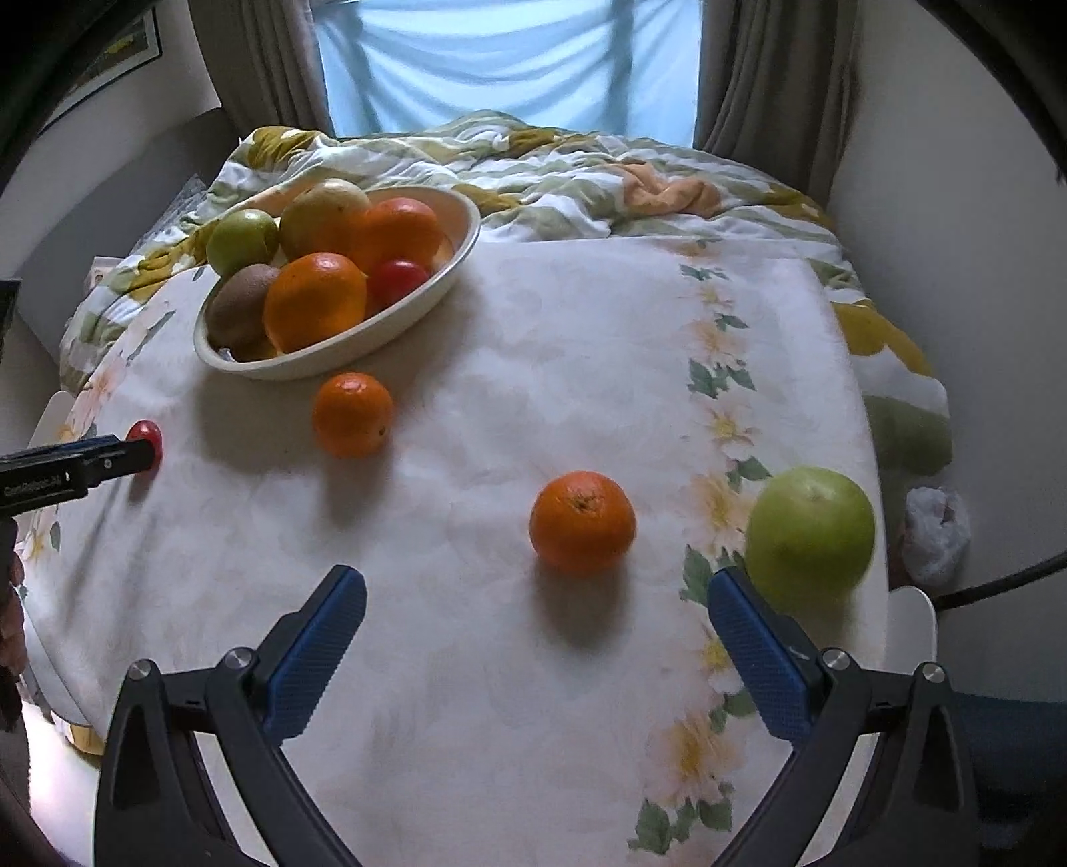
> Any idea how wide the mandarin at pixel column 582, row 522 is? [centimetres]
3.6 cm
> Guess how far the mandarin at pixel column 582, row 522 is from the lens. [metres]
0.128 m
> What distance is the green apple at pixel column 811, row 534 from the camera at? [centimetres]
10.6 cm
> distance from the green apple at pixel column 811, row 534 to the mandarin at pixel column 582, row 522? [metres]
0.075 m
